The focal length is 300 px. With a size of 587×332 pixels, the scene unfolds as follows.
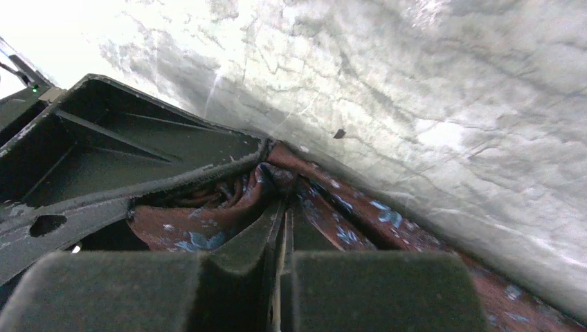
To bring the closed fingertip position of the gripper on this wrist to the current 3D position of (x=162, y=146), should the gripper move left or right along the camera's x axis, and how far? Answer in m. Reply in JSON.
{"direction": "left", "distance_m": 0.052}

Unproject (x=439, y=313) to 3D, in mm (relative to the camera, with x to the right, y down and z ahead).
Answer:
(14, 15, 29)

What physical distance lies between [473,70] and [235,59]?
8.5 cm

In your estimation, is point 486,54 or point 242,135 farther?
point 242,135

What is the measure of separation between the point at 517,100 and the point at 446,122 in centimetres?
1.6

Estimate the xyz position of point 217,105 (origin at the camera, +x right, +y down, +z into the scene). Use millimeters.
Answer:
(-41, -30, 152)

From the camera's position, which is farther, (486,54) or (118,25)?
(118,25)

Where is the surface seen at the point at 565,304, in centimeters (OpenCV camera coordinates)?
(8.0, 4.2, 8.9)

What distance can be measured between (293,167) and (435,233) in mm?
60

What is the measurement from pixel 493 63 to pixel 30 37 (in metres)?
0.463

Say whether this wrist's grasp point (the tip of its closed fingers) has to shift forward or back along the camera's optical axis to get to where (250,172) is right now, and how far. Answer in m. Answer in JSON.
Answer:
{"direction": "back", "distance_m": 0.018}

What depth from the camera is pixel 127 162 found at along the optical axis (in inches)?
4.76

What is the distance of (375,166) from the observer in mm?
105

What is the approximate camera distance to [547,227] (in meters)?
0.077

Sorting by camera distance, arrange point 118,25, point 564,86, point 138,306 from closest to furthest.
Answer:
point 138,306, point 564,86, point 118,25

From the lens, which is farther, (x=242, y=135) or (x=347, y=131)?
(x=242, y=135)

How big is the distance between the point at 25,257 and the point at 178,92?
10.6 cm

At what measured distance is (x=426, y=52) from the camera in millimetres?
69

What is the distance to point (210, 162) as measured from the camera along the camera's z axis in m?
0.125

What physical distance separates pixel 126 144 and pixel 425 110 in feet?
0.360

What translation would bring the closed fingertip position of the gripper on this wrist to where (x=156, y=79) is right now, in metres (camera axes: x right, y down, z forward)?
(-0.081, -0.071, 0.033)

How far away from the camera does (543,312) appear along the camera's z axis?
90 mm

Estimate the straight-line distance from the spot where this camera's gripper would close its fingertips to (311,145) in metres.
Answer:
0.040

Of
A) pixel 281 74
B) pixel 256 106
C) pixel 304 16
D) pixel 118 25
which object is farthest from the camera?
pixel 118 25

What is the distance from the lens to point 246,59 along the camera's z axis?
0.113 m

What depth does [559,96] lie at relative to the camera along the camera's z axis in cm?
5.8

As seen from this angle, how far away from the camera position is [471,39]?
0.062m
